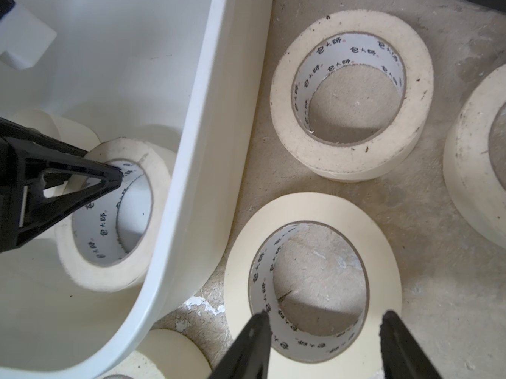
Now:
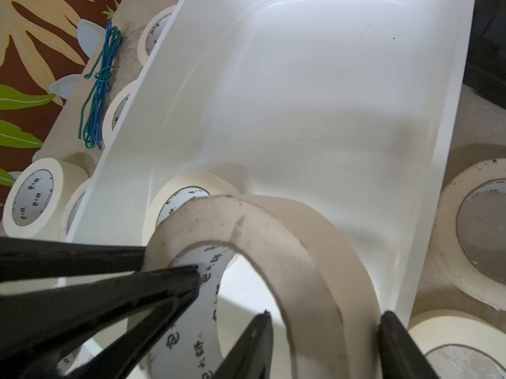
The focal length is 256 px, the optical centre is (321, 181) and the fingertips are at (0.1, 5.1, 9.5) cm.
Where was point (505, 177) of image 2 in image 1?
[338, 32]
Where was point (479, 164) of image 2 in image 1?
[313, 25]
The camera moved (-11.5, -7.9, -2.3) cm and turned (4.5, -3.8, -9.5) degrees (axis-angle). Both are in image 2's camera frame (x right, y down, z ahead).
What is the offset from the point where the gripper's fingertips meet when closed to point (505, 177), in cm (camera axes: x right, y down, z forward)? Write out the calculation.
Match in image 1: (338, 32)
Lens distortion: small
Without the rotation = (338, 32) rotated by (-4.5, 3.8, 9.5) degrees = (376, 62)
Shift in x = 376 - 505 = -129 px
Pixels from centre = 376 - 321 = 55 px
Depth = (focal length · move right - pixels from centre · move ahead) / shift = (256 · (-11.5) - 55 · (-2.3)) / (-129) = (-2944 - (-126.5)) / (-129) = -2817.5 / (-129) = 21.8 cm
Right of the camera = (x - centre x) · depth / focal length = (505 - 321) · 21.8 / 256 = 15.7 cm
Down from the camera = (y - centre y) · depth / focal length = (177 - 181) · 21.8 / 256 = -0.3 cm
From the fingertips = (right, down, depth) - fingertips = (15.7, -0.3, 21.8) - (0.1, 5.1, 9.5) = (15.6, -5.4, 12.3) cm
Between the fingers? no
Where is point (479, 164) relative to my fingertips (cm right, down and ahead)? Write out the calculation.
Match in image 1: (313, 25)
Lens distortion: small
Without the rotation = (313, 25) rotated by (-4.5, 3.8, 9.5) degrees = (353, 53)
Shift in x = 353 - 479 = -126 px
Pixels from centre = 353 - 321 = 32 px
Depth = (focal length · move right - pixels from centre · move ahead) / shift = (256 · (-11.5) - 32 · (-2.3)) / (-126) = (-2944 - (-73.6)) / (-126) = -2870.4 / (-126) = 22.8 cm
Right of the camera = (x - centre x) · depth / focal length = (479 - 321) · 22.8 / 256 = 14.1 cm
Down from the camera = (y - centre y) · depth / focal length = (164 - 181) · 22.8 / 256 = -1.5 cm
From the fingertips = (right, down, depth) - fingertips = (14.1, -1.5, 22.8) - (0.1, 5.1, 9.5) = (14.0, -6.6, 13.3) cm
Between the fingers? no
